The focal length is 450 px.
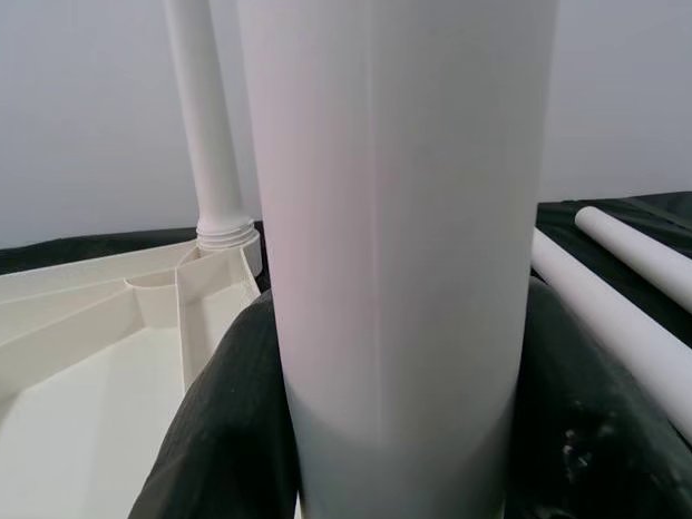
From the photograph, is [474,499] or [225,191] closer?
[474,499]

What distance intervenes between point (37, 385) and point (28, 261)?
208 millimetres

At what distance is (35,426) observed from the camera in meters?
0.220

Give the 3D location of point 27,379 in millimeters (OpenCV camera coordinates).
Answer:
(-176, 66, 247)

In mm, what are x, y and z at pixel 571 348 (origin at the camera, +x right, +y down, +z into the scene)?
(30, 12, 59)

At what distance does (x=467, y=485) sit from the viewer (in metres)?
0.061

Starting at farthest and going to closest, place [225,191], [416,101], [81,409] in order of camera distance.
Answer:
[225,191], [81,409], [416,101]

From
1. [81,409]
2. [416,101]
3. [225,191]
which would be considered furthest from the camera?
[225,191]

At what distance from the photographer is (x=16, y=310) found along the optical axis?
0.275m

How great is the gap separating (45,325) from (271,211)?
0.269 metres

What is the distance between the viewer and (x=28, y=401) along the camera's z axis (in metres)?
0.235

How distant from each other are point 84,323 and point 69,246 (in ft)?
0.606

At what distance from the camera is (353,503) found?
0.204 feet

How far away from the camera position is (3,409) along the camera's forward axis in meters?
0.229

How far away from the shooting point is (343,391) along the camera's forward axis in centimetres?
5.6

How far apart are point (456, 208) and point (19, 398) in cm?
27.4

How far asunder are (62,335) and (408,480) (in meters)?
0.271

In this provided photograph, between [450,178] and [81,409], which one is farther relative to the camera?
[81,409]

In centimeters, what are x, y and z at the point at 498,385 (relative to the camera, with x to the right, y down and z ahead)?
(2.0, 1.6, 5.8)

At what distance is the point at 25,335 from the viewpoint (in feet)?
0.838

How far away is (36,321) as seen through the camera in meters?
0.273

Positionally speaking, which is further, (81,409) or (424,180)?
(81,409)
